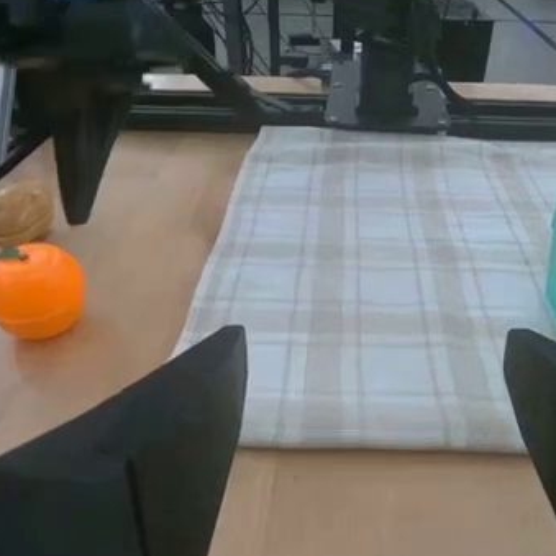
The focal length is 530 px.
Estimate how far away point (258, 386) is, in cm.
28.2
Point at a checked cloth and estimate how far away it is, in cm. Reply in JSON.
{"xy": [374, 273], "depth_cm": 36.3}
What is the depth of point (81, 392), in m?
0.283
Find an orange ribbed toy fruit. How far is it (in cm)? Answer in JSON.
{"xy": [35, 278], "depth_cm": 29.3}
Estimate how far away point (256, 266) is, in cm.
36.8
